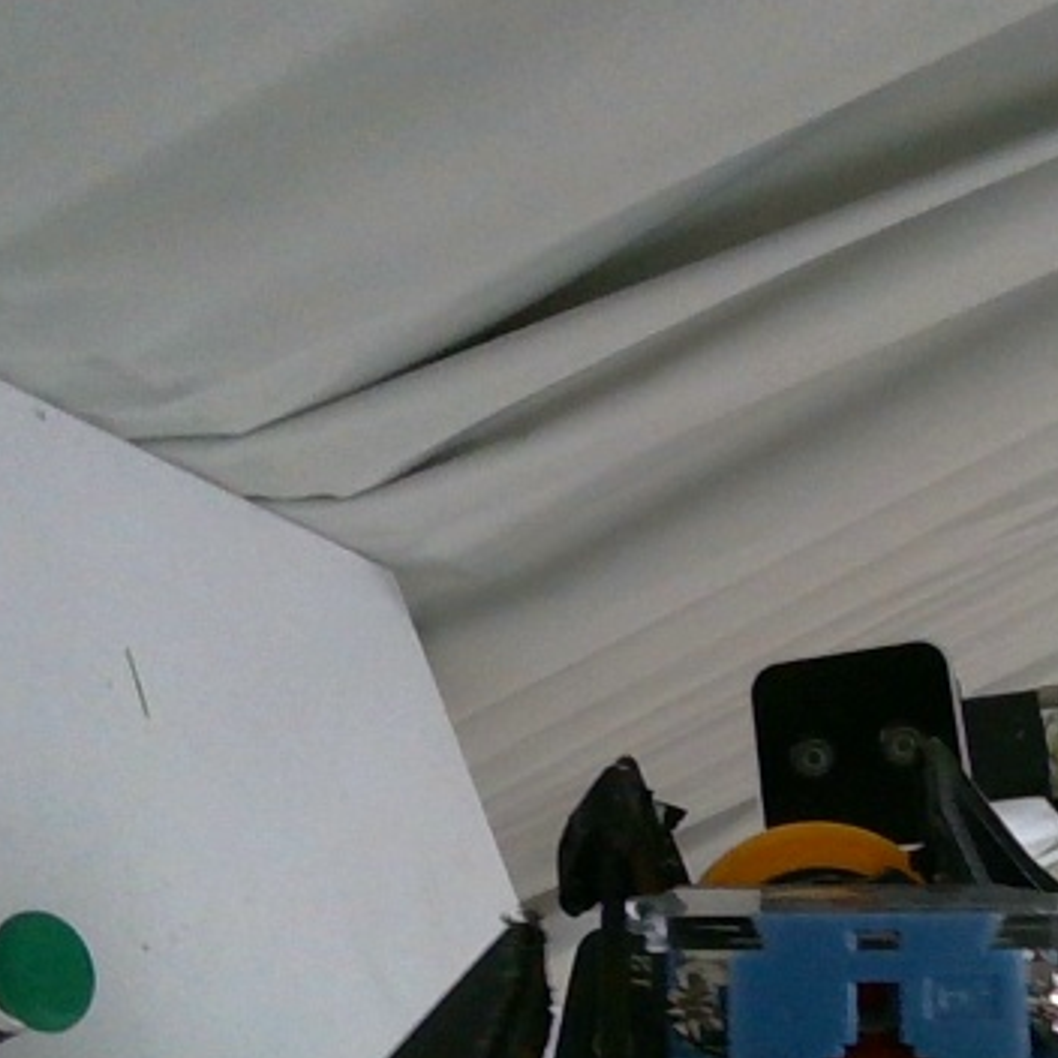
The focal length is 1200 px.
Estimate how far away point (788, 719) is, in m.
0.254
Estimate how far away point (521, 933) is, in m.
0.093
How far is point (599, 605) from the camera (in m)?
1.039
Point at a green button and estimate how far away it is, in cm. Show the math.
Pixel: (37, 957)
Endpoints: (42, 912), (42, 1029)
Apparent size = 1029 - 912 = 117 px
Physical size ~ 3.5 cm
Distance = focal length * physical size / apparent size = 1200 * 3.5 / 117 = 35.9 cm
